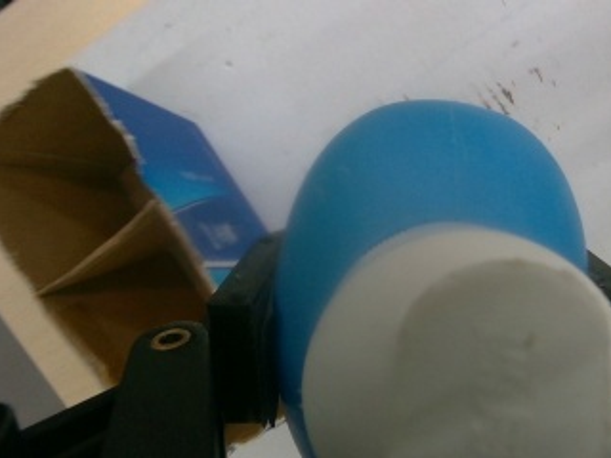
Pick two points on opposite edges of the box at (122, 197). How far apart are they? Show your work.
Real size ≈ 17.5 cm
Opposite edges: (22, 271), (204, 138)
Size in pixels = √((204 - 22)² + (271 - 138)²) = 225 px
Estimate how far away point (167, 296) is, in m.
0.36
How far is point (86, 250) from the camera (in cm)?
30.7
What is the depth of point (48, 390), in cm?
106.6
